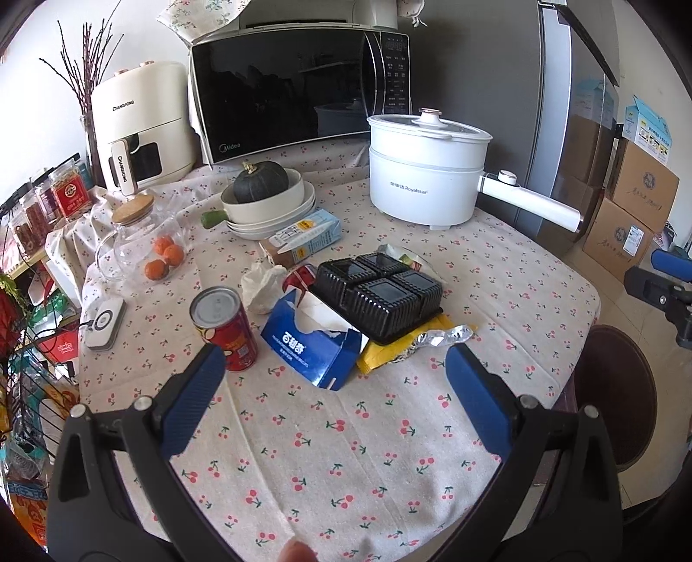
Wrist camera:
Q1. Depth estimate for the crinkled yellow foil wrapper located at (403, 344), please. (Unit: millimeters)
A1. The crinkled yellow foil wrapper located at (403, 344) is at a depth of 244 mm.

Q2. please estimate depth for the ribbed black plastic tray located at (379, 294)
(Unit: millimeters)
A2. Seen from the camera, the ribbed black plastic tray located at (379, 294) lies at a depth of 230 mm.

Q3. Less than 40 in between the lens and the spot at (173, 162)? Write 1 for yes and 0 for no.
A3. 1

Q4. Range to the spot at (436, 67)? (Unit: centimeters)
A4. From where the picture was taken, the spot at (436, 67) is about 54.2 cm away.

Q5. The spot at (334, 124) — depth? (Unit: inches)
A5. The depth of the spot at (334, 124) is 19.3 in.

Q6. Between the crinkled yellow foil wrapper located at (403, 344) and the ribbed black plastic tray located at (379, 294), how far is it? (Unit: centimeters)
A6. As the crow flies, the ribbed black plastic tray located at (379, 294) to the crinkled yellow foil wrapper located at (403, 344) is 5.9 cm.

